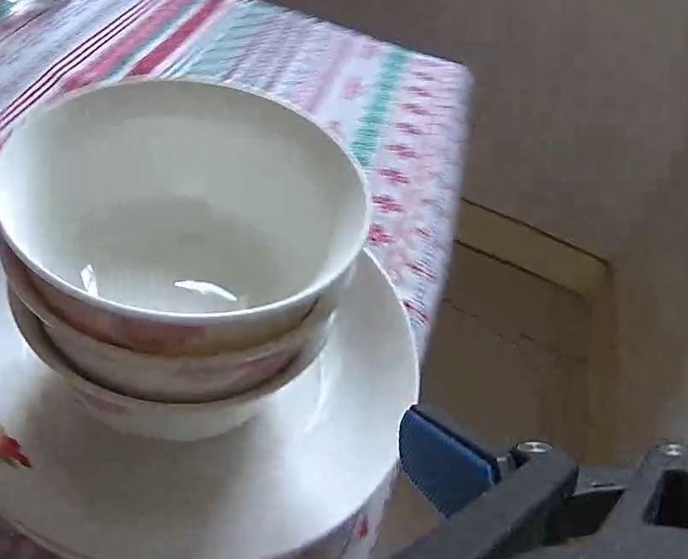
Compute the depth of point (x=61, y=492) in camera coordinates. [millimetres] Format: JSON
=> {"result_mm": 184}
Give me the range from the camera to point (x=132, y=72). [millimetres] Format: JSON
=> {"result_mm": 406}
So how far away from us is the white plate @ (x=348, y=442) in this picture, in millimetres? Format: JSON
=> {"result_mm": 223}
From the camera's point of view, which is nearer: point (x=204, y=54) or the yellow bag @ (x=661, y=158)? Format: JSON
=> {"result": null}
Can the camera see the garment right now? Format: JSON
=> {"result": false}
